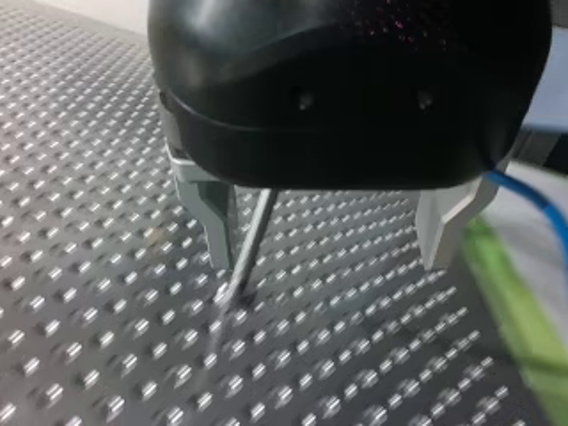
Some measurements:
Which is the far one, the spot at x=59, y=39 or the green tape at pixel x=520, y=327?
the spot at x=59, y=39

